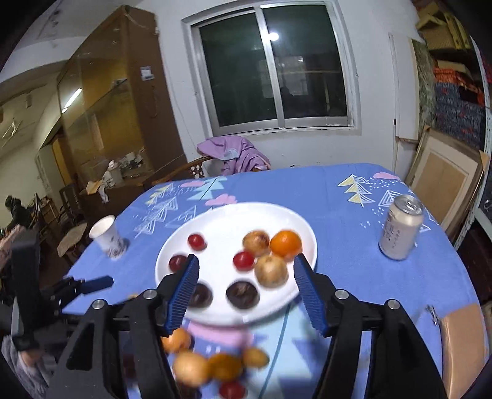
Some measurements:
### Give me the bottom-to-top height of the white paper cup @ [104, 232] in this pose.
Its top is 7.9 centimetres up.

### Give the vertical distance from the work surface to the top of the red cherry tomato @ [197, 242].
Its top is 3.5 centimetres up.

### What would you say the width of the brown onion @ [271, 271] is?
4.2 centimetres

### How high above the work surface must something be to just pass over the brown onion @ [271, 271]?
Its top is 4.5 centimetres up.

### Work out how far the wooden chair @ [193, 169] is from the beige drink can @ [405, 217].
That's roughly 118.7 centimetres.

